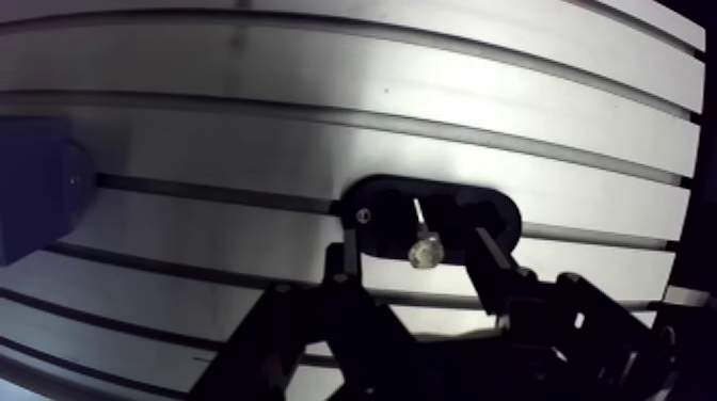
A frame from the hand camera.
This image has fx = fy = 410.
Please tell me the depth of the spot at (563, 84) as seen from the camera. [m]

0.212

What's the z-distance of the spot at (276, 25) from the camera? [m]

0.206

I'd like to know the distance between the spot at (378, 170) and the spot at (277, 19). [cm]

10.1

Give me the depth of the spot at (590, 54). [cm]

20.8

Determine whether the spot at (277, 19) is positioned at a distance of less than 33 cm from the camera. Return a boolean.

true

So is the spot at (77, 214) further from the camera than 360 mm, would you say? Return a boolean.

false

